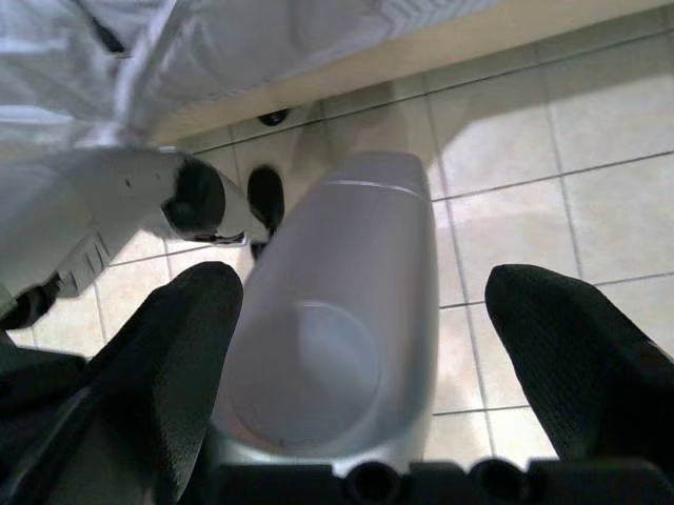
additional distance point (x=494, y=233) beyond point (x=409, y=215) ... 43.5 centimetres
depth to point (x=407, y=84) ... 67.1 centimetres
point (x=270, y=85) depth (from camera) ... 41.7 centimetres
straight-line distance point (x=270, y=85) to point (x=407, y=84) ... 32.6 centimetres
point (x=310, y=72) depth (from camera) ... 39.7 centimetres
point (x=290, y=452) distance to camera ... 12.8 centimetres
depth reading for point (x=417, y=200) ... 27.0 centimetres
